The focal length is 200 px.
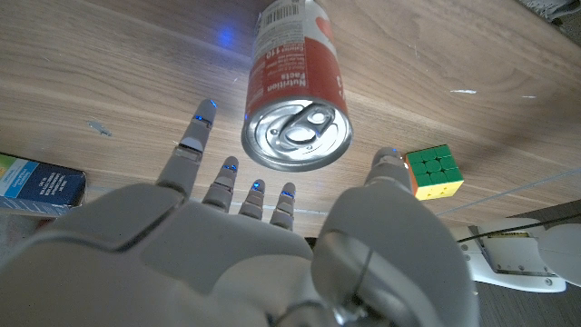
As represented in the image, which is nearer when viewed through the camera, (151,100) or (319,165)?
(319,165)

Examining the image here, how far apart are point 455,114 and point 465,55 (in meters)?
0.085

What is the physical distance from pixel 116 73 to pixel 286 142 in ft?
0.634

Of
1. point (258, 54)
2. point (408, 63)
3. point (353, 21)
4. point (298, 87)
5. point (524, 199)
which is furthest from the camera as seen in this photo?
point (524, 199)

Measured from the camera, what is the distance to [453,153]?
1.056ft

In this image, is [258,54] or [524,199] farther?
[524,199]

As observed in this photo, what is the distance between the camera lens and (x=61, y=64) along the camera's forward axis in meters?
0.188

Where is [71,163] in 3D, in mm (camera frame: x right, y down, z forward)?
(-351, -7, 328)

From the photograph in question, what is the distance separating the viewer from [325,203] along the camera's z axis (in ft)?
1.617

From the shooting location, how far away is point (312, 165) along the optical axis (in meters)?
0.147

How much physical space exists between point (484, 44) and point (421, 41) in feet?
0.190

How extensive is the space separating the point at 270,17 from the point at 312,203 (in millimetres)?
402

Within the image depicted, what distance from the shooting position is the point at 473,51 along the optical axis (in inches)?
7.21

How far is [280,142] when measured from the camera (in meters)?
0.127

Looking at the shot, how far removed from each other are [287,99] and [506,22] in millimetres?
205

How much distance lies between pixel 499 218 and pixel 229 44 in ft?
2.834

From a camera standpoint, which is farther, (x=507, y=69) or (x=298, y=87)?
(x=507, y=69)

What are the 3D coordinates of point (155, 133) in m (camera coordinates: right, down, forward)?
(-0.176, -0.043, 0.270)

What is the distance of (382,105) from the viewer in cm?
23.7

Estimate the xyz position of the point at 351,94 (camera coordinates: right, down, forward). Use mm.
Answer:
(72, -75, 223)

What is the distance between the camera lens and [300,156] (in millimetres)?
139

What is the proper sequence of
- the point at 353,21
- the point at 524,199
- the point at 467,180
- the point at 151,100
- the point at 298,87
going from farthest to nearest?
1. the point at 524,199
2. the point at 467,180
3. the point at 151,100
4. the point at 353,21
5. the point at 298,87

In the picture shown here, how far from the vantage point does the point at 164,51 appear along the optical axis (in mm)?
179
